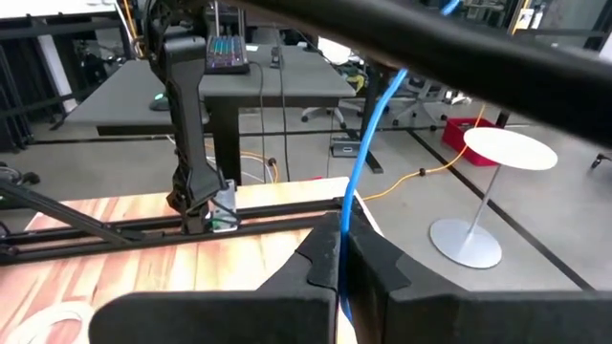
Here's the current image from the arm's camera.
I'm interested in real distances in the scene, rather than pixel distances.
how far pixel (311, 215) from pixel (553, 168)

9.2 ft

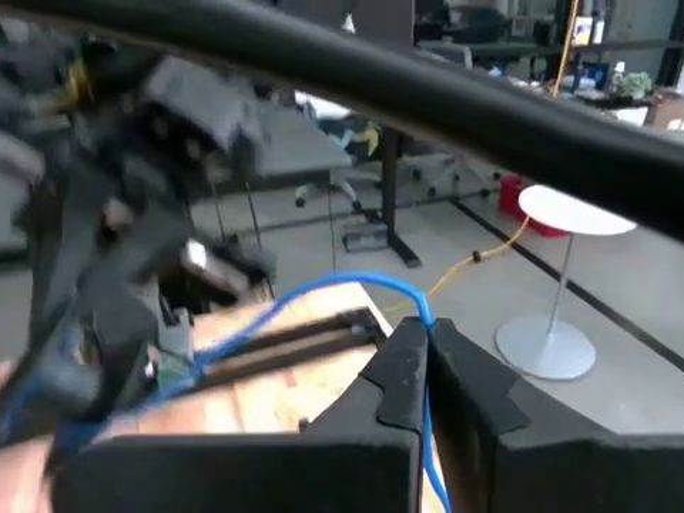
how far pixel (463, 214) from pixel (646, 241)

3.6 ft

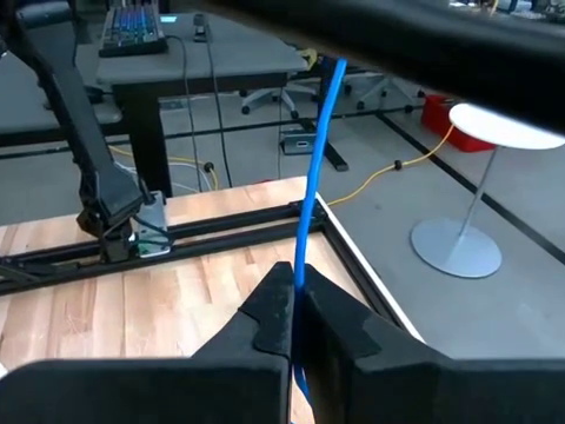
how far pixel (203, 318) from pixel (471, 143)

8.2 ft

